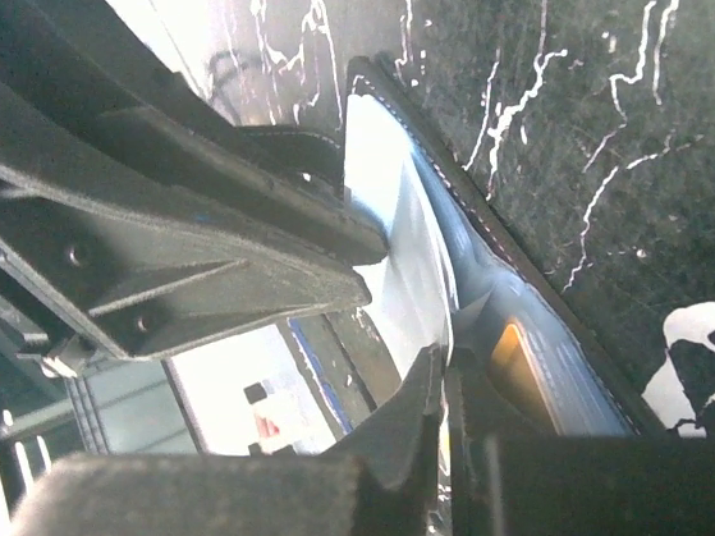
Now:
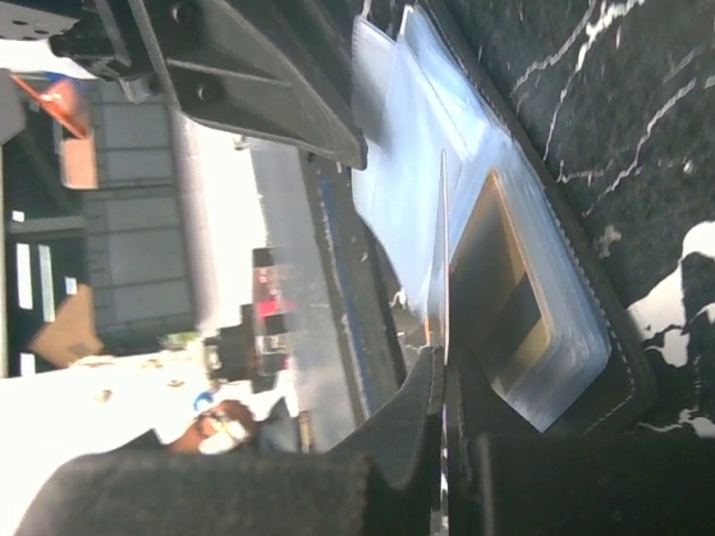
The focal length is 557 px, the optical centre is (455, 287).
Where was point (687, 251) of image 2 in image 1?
[671, 340]
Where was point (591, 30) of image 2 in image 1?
[494, 132]
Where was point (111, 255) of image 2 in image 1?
[106, 429]
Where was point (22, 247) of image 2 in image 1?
[18, 446]
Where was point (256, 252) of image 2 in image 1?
[249, 390]
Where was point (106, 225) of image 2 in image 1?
[94, 401]
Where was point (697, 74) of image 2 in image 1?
[617, 158]
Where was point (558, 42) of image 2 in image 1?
[465, 149]
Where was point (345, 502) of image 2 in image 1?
on the gripper
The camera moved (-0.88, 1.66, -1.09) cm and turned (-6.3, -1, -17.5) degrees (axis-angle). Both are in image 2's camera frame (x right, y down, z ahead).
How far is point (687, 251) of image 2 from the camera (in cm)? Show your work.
Same point in image 1: (671, 340)
Lens distortion: small
With the camera's turn undone = (671, 340) rotated by (6.3, 1, 17.5) degrees = (663, 343)
Disparity in y = 343 − 251 = 92 px
Pixels from centre = 343 − 287 = 56 px
Depth = (focal length × move down − pixels from centre × move ahead) / disparity = (557 × 1.66 − 56 × (-1.09)) / 92 = (924.62 − (-61.04)) / 92 = 985.66 / 92 = 10.7 cm
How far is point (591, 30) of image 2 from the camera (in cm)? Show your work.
Same point in image 1: (494, 132)
Lens distortion: small
With the camera's turn undone = (494, 132) rotated by (6.3, 1, 17.5) degrees = (561, 86)
Disparity in y = 86 − 30 = 56 px
Pixels from centre = 86 − 287 = -201 px
Depth = (focal length × move down − pixels from centre × move ahead) / disparity = (557 × 1.66 − (-201) × (-1.09)) / 56 = (924.62 − 219.09) / 56 = 705.53 / 56 = 12.6 cm
